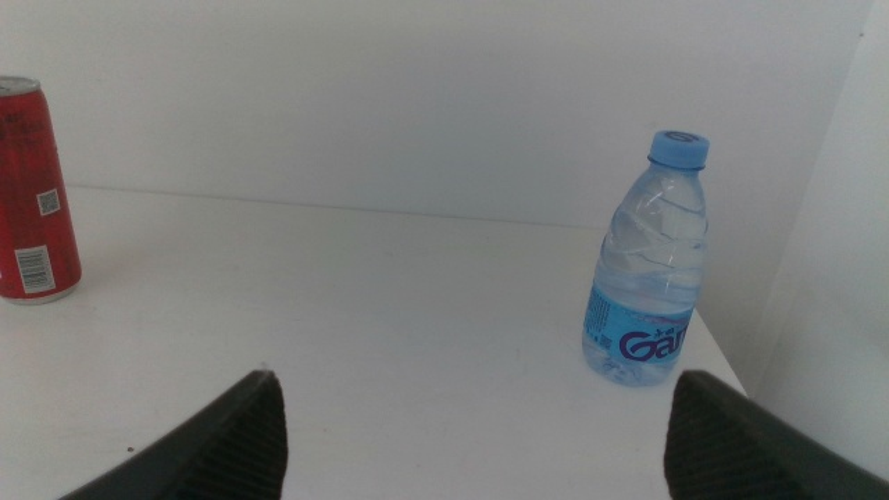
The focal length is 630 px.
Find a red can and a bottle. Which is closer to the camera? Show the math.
Red can: at (38, 247), depth ≈ 43.3 cm
Bottle: at (646, 282), depth ≈ 37.6 cm
Comparison: 37.6 < 43.3
Closer: bottle
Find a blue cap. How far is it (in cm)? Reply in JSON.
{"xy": [681, 147], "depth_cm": 34.2}
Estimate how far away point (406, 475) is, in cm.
33.5
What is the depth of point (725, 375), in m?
0.437
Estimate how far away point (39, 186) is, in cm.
42.3
